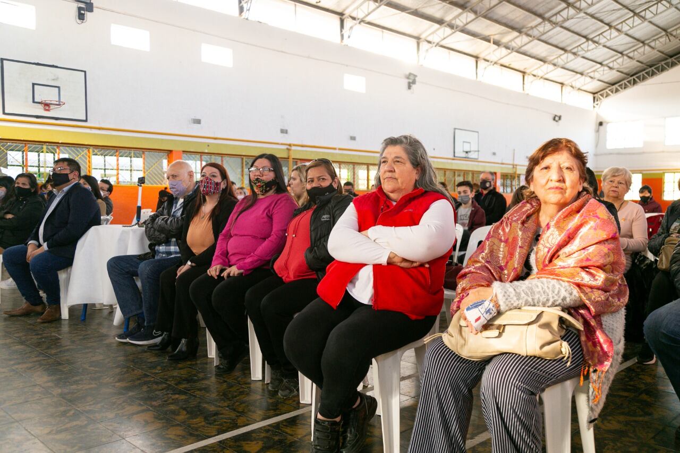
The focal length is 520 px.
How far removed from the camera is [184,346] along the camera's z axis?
10.1ft

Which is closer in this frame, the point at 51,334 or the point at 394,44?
the point at 51,334

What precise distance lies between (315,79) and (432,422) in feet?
37.1

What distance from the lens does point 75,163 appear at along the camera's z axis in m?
4.12

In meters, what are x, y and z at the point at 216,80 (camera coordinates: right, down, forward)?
(-2.52, -2.97, 10.58)

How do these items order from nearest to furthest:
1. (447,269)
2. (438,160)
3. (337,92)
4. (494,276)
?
1. (494,276)
2. (447,269)
3. (337,92)
4. (438,160)

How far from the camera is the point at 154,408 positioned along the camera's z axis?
2326mm

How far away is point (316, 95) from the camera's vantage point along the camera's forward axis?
12.1 m

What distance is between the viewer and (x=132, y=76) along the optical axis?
9539 mm

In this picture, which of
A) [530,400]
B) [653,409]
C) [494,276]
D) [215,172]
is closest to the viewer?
[530,400]

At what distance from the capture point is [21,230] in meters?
4.71

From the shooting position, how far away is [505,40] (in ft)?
49.2

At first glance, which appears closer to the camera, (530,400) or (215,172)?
(530,400)

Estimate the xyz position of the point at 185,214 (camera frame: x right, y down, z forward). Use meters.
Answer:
(-1.00, -0.08, 3.33)

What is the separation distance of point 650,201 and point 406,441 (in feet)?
24.2

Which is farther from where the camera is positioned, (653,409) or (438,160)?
(438,160)

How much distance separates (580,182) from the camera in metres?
1.70

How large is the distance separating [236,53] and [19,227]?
7161mm

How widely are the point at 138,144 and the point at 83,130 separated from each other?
3.21 ft

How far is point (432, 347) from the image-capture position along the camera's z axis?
64.6 inches

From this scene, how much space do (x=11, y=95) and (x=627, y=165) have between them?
19.6 metres

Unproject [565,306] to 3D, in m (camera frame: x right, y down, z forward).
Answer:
(0.65, 0.23, 1.49)

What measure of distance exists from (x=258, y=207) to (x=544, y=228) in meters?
1.73
